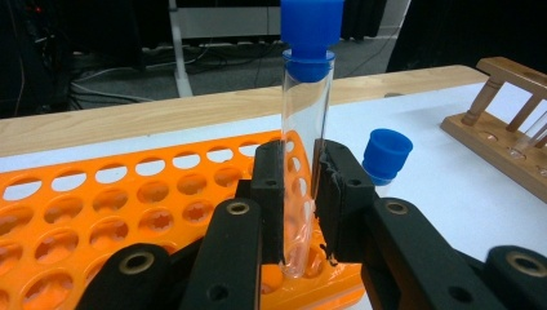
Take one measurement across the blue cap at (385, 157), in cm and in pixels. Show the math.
Physical size ≈ 1.5 cm
Opposite edges: (366, 147), (401, 166)
Apparent size = √((401 - 366)² + (166 - 147)²) = 40 px
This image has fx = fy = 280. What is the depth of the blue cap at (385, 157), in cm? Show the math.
Distance = focal length × physical size / apparent size = 280 × 1.5 / 40 = 10.5 cm
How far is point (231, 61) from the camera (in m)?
1.87
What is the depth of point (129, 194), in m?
0.16
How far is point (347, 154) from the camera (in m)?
0.10
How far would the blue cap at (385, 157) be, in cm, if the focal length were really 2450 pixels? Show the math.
Distance = focal length × physical size / apparent size = 2450 × 1.5 / 40 = 91.9 cm
